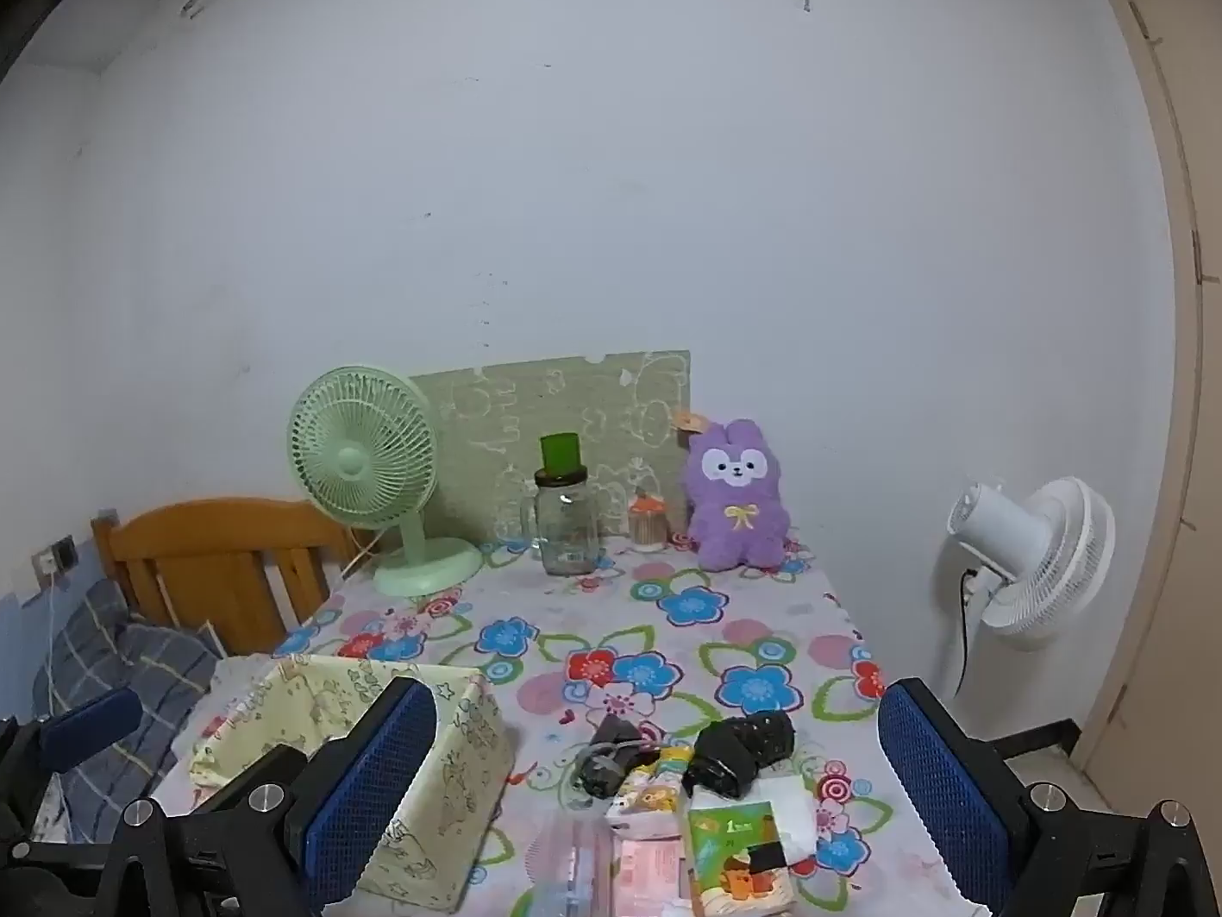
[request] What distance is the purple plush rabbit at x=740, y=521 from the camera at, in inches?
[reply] The camera is 27.2 inches from the purple plush rabbit at x=740, y=521.
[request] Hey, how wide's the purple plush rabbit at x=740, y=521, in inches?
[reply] Roughly 4.8 inches.
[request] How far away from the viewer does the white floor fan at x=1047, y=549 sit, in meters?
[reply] 0.635 meters, roughly.
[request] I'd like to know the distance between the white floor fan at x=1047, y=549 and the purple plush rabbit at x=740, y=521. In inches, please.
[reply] Best guess: 18.7 inches.
